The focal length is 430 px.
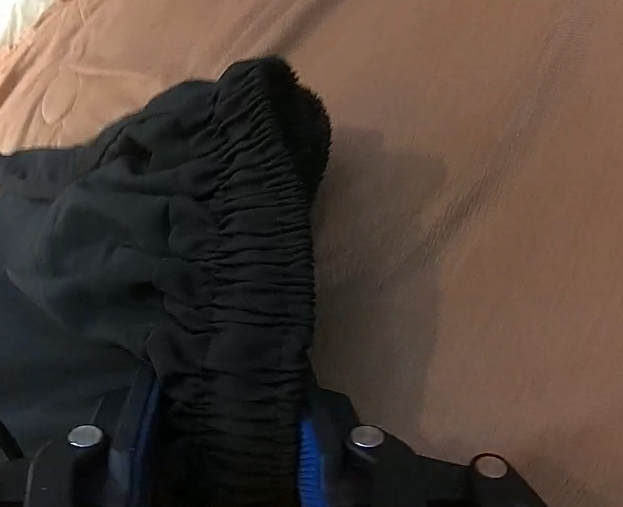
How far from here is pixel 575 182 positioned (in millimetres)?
124

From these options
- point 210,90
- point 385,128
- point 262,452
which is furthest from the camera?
point 385,128

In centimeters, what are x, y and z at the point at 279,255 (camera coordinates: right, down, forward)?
(-0.8, 0.0, 11.5)

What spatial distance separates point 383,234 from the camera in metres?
0.148

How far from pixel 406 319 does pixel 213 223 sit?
0.210 ft

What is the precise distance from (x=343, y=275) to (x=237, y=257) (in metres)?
0.046

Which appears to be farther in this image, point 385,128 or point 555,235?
point 385,128

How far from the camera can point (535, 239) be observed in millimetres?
124

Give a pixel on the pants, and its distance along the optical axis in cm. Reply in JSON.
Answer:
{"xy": [158, 258], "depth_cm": 12.1}

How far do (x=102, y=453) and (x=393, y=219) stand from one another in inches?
4.46

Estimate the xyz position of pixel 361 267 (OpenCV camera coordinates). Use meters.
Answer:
(0.017, 0.005, 0.147)

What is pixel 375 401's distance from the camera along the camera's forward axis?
126 mm

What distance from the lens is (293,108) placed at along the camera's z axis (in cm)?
13.0

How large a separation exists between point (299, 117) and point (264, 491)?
10.6cm

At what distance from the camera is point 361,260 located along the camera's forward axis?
0.148 metres

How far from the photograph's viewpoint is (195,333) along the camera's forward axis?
11.1 cm

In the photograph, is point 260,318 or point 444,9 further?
point 444,9

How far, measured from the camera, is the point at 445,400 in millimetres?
115

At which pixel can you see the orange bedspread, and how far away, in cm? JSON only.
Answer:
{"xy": [537, 127], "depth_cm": 13.8}
